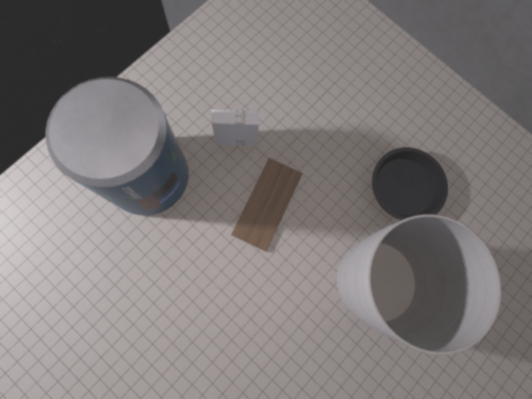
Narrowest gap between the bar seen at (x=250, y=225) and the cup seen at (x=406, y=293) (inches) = 2.5
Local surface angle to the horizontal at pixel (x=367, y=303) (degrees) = 89
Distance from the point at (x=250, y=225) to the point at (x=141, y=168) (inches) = 5.0
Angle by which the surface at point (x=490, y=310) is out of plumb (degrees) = 1
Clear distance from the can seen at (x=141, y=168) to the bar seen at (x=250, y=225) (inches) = 2.1
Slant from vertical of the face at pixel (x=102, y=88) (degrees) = 90
